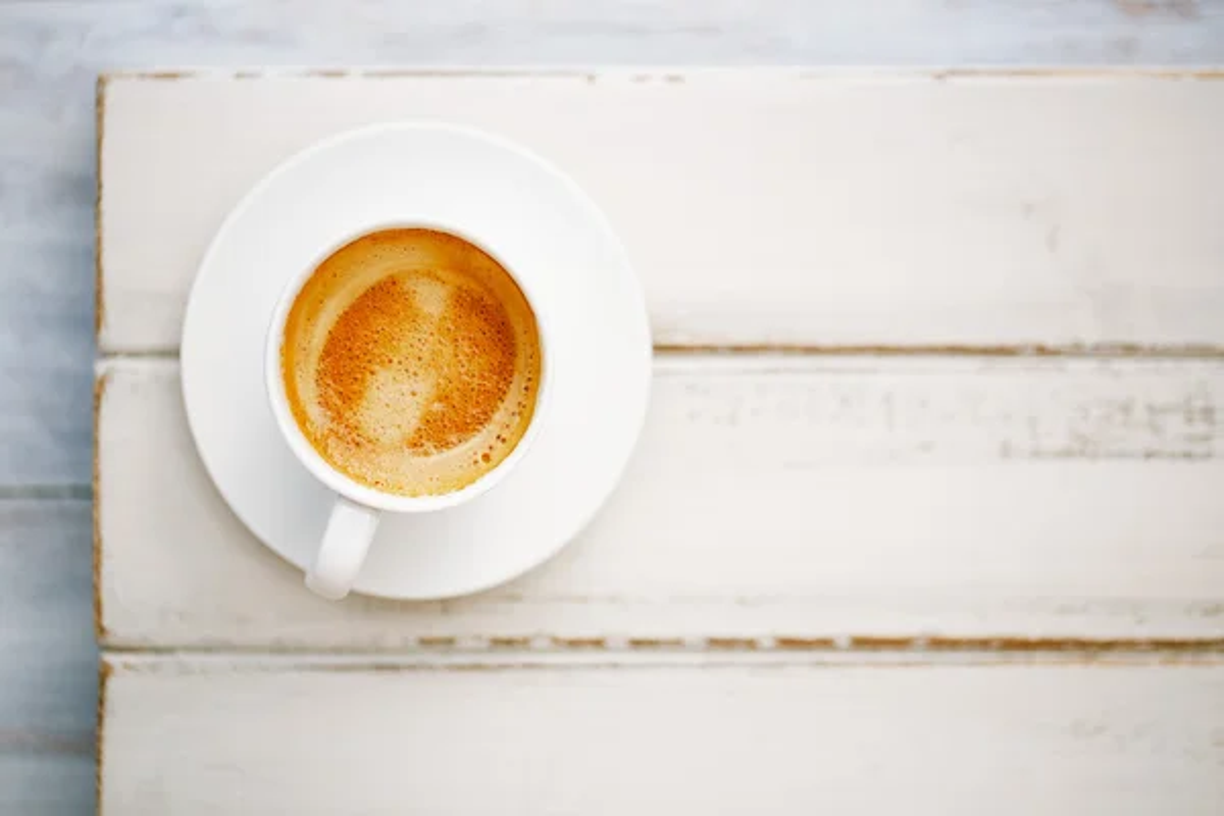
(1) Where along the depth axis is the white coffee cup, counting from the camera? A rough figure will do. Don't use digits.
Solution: fifteen inches
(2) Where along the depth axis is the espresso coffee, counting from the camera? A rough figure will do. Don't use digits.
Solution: sixteen inches
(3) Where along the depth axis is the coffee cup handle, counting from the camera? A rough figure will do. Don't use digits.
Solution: fourteen inches
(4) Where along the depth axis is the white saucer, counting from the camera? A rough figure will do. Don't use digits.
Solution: sixteen inches
